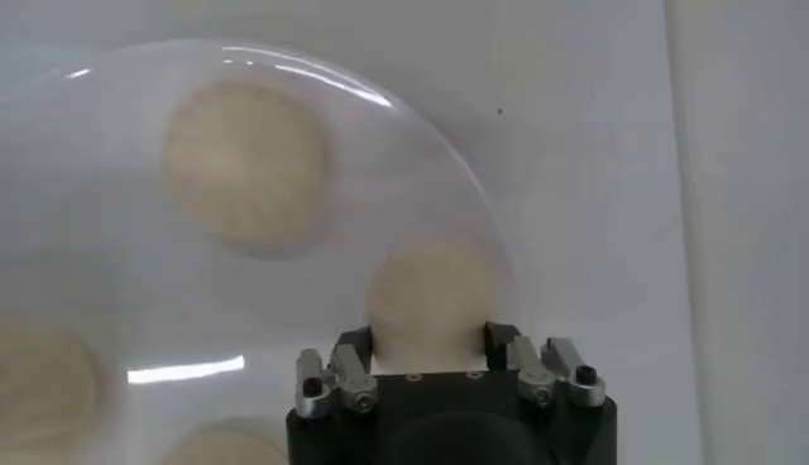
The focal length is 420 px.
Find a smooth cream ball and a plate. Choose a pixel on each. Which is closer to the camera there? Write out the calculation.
Smooth cream ball: at (243, 143), depth ≈ 22.5 cm
Plate: at (195, 312), depth ≈ 24.9 cm
Compare the depths: 22.5 < 24.9
Closer: smooth cream ball
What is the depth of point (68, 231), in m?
0.235
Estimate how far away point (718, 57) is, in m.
0.335
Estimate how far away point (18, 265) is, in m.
0.234
